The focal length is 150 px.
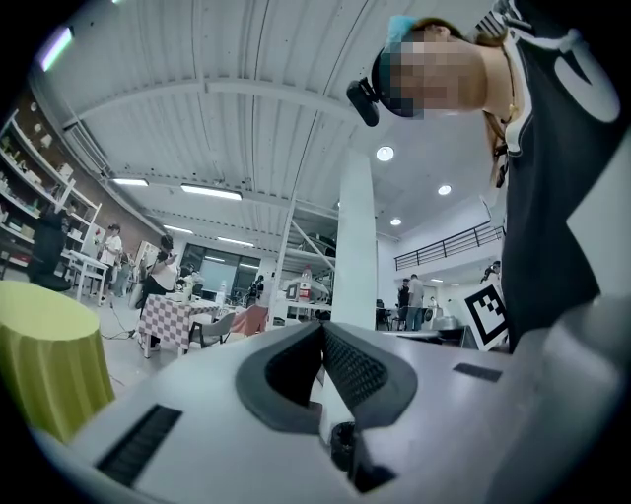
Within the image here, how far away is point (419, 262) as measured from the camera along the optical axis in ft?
21.095

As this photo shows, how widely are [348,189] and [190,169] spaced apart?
2918 millimetres

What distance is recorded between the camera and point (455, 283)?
6.640m

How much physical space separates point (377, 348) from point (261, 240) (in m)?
4.955

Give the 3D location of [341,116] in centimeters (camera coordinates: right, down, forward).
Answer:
(24.6, -132.6, 119.5)

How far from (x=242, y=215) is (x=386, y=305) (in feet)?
23.813

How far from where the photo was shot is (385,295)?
691.2 centimetres

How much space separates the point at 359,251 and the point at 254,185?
2404 mm

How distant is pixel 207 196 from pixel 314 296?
10.908 feet

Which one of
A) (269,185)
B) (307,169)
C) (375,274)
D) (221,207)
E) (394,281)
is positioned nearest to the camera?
(375,274)

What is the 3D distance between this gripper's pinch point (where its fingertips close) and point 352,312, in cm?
97.6

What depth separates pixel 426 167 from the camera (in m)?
3.847

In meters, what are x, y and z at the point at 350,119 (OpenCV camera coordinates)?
(0.337, -1.308, 1.210)

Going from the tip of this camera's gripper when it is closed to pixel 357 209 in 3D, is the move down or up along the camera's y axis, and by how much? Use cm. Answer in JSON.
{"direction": "up", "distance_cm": 39.9}

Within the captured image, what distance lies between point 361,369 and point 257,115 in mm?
2236

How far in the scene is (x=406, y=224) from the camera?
23.088 ft

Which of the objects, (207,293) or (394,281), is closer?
(207,293)

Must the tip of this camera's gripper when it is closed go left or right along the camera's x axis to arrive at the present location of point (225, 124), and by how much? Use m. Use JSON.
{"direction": "left", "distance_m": 1.198}

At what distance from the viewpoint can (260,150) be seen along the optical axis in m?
1.852

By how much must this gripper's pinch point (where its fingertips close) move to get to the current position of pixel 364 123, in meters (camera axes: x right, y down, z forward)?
(0.475, -1.340, 1.116)

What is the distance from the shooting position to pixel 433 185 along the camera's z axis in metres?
4.444

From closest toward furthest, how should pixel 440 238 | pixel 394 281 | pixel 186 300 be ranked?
pixel 186 300 → pixel 440 238 → pixel 394 281

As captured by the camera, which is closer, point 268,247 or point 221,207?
point 221,207

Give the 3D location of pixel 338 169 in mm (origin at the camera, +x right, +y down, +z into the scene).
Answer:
(331, -1217, 2121)

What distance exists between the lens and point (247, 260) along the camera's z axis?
500.2 cm

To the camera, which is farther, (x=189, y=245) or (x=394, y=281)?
(x=394, y=281)

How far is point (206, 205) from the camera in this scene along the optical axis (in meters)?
3.203
